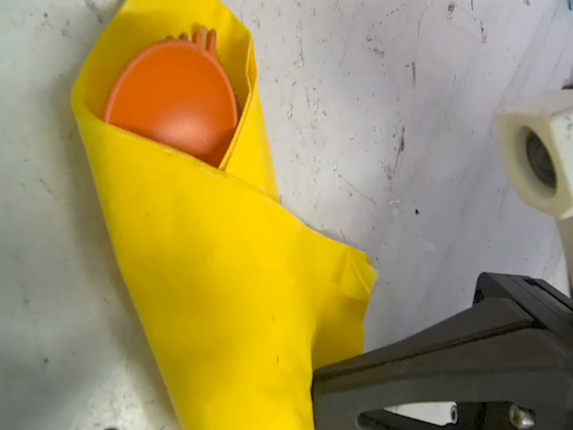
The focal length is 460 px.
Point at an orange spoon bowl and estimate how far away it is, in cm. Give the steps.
Pixel: (171, 104)
Edges: (129, 64), (238, 108)
Span in the image = √((238 - 129)² + (108 - 64)²) = 118 px
Actual span ≈ 3.2 cm
Distance = focal length · actual span / span in the image = 460 · 3.2 / 118 = 12.5 cm
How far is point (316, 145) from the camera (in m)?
0.181
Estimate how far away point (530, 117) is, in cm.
13.6
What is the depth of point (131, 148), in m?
0.108
